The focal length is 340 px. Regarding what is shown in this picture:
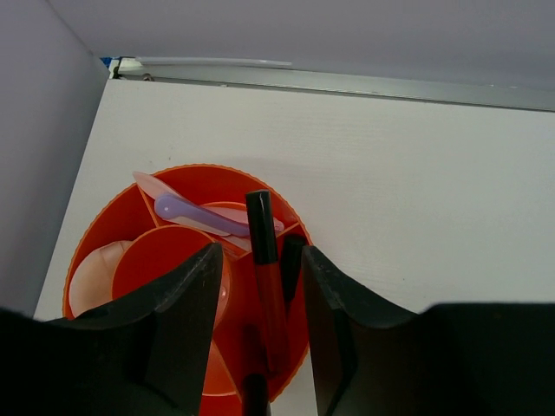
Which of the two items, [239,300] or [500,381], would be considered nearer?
[500,381]

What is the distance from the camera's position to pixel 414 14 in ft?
0.859

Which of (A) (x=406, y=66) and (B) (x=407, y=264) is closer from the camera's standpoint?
(B) (x=407, y=264)

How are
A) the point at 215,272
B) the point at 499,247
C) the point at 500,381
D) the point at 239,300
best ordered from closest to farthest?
the point at 500,381
the point at 215,272
the point at 239,300
the point at 499,247

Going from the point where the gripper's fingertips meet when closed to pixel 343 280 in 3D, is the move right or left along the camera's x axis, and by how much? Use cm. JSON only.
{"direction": "right", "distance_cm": 2.6}

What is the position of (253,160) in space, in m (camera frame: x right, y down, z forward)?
(-0.018, -0.047, 0.307)

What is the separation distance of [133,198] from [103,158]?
0.466ft

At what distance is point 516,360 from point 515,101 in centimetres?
35.3

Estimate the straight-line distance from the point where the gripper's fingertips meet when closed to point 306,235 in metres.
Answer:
0.049

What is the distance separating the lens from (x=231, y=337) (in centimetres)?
17.5

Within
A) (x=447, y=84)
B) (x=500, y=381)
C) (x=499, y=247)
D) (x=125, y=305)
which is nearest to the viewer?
(x=500, y=381)

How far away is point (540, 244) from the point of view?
0.858 feet

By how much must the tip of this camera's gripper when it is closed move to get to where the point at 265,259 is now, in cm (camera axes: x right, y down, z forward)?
(0.2, 0.4, 0.0)

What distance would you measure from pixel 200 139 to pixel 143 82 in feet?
0.305

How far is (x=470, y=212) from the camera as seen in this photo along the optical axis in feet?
0.899

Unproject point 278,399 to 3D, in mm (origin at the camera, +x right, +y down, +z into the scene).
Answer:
(4, 140, 252)

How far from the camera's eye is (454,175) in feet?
0.931

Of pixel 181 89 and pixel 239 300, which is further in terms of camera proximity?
pixel 181 89

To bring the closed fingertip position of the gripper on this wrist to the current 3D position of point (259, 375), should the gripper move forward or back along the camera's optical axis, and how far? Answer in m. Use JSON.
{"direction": "forward", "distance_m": 0.020}

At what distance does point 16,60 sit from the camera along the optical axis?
11.50 inches

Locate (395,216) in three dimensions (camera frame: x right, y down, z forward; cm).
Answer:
(10.1, 0.3, 28.0)

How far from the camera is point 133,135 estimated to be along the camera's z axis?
32.7 centimetres

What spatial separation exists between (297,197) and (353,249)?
0.065 m

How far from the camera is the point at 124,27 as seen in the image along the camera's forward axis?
1.083 feet

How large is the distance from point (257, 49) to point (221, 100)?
6.3 centimetres

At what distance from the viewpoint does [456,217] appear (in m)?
0.274

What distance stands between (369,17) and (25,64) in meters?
0.304
